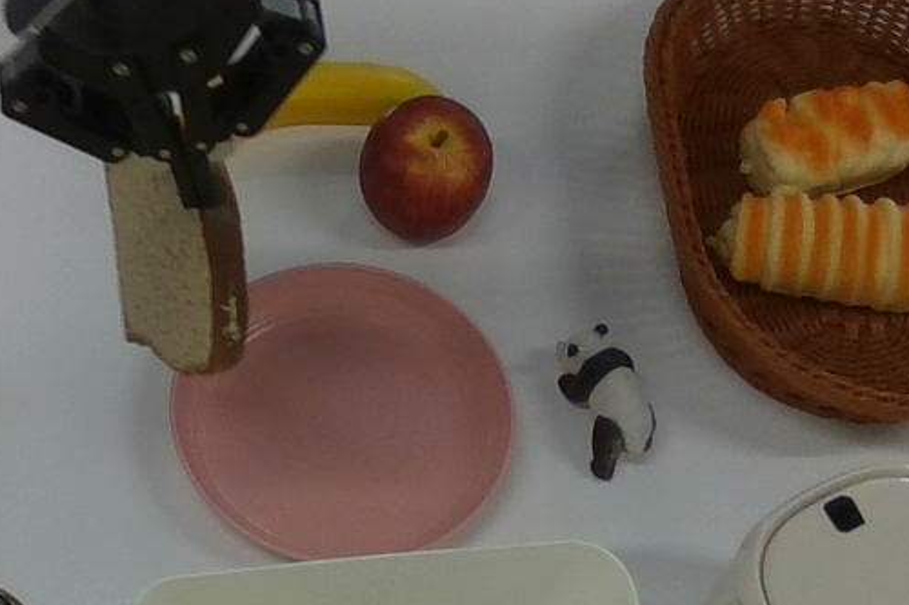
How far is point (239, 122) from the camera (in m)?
0.641
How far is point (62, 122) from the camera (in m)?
0.631
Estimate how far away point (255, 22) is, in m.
0.595
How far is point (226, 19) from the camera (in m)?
0.589
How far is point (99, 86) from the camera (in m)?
0.616
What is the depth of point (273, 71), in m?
0.615
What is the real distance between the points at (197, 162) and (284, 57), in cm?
6.9
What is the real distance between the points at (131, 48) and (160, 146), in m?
0.089
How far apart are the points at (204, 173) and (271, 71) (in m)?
0.066
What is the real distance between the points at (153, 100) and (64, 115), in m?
0.035
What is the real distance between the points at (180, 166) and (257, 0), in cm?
8.5
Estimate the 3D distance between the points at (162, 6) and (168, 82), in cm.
7.1
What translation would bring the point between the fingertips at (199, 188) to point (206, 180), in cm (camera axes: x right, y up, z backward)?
0.3, -0.2, 2.3
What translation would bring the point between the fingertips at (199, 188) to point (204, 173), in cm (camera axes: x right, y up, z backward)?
0.3, 0.0, 2.6
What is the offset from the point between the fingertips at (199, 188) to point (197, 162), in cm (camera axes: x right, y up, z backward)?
0.0, 0.3, 3.3
